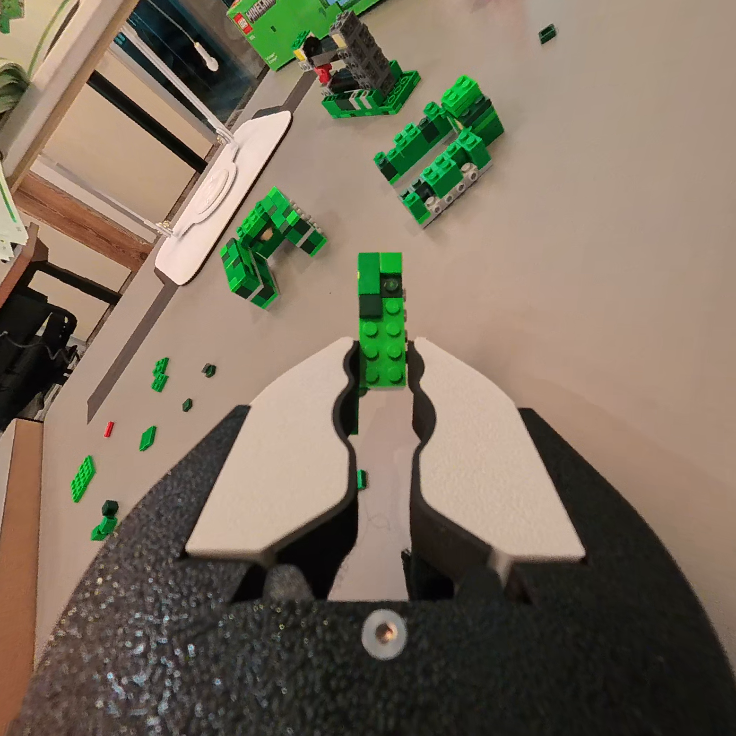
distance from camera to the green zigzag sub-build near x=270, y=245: 30.3 centimeters
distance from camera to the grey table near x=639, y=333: 12.5 centimeters
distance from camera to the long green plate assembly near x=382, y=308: 13.6 centimeters
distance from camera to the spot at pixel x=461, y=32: 27.1 centimeters
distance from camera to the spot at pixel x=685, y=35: 15.7 centimeters
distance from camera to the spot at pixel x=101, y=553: 6.4 centimeters
